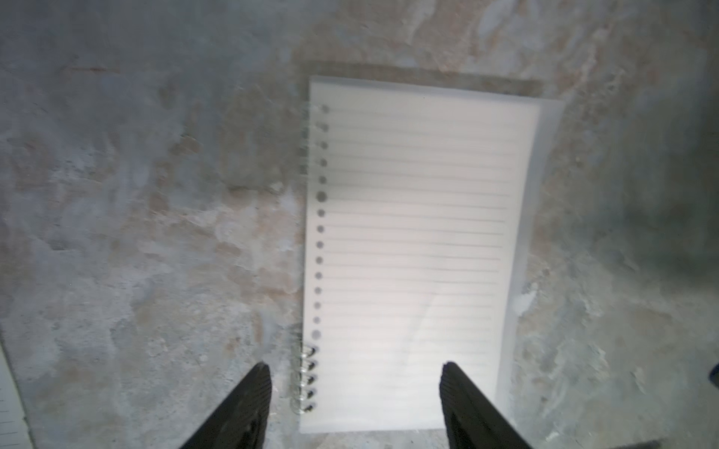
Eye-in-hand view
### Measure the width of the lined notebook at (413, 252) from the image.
15.6 centimetres

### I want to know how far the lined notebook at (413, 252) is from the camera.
17.4 centimetres

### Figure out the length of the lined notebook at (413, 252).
23.3 centimetres

